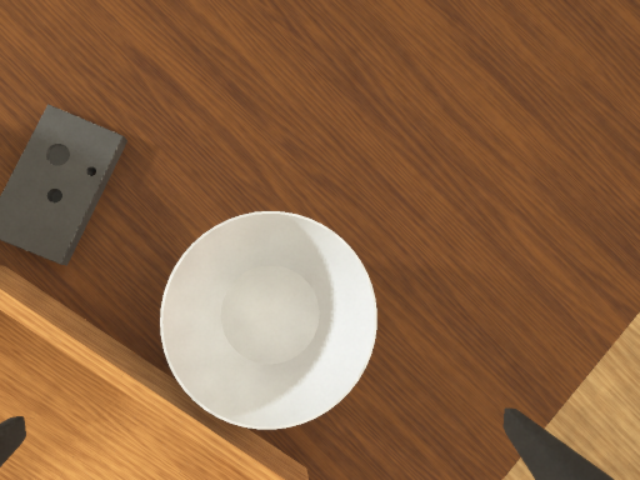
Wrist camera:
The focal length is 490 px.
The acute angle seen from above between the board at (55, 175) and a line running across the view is 68°.
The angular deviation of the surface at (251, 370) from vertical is 33°.
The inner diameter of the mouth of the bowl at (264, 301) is 4.5 in.
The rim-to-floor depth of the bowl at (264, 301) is 1.9 in.
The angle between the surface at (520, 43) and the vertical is 90°.
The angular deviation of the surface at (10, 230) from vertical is 90°.
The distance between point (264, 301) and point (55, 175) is 5.9 in.
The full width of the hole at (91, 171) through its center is 0.2 in.
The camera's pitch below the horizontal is 81°.
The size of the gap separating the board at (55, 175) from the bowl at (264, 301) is 3.2 in.
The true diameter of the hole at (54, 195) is 0.4 in.
